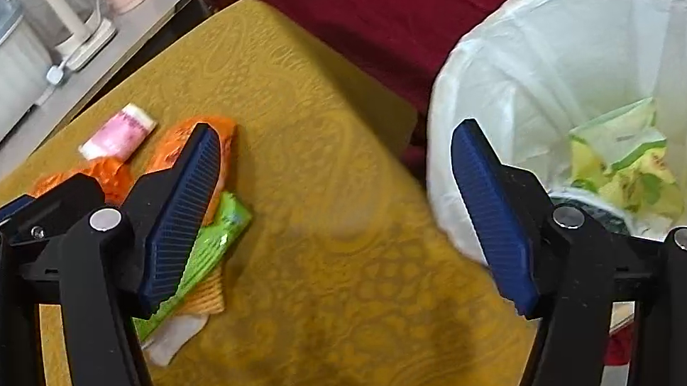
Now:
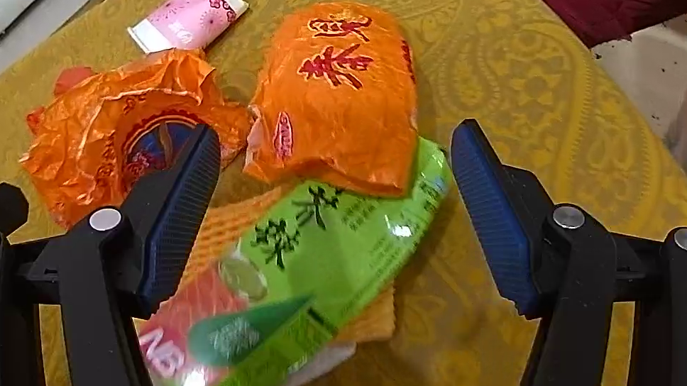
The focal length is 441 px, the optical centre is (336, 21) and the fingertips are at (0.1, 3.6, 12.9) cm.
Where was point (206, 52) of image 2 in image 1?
[130, 159]
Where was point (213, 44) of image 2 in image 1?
[135, 153]
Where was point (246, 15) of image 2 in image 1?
[156, 130]
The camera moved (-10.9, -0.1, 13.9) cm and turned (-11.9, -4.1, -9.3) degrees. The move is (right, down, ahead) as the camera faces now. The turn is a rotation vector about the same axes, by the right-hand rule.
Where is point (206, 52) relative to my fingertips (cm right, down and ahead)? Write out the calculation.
Match in image 1: (130, 159)
Lens distortion: too large to triangulate
Depth ≈ 33.6 cm
Right of the camera ≈ -10.2 cm
Down from the camera ≈ 2.4 cm
From the fingertips = (right, down, depth) − fingertips = (-10.2, 2.4, 33.6) − (0.1, 3.6, 12.9) = (-10.3, -1.2, 20.7) cm
Between the fingers? no
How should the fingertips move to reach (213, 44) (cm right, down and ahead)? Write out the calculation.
Match in image 1: (135, 153)
Lens distortion: too large to triangulate
Depth ≈ 34.1 cm
Right of the camera ≈ -9.8 cm
Down from the camera ≈ 1.8 cm
From the fingertips = (right, down, depth) − fingertips = (-9.8, 1.8, 34.1) − (0.1, 3.6, 12.9) = (-9.9, -1.8, 21.2) cm
Between the fingers? no
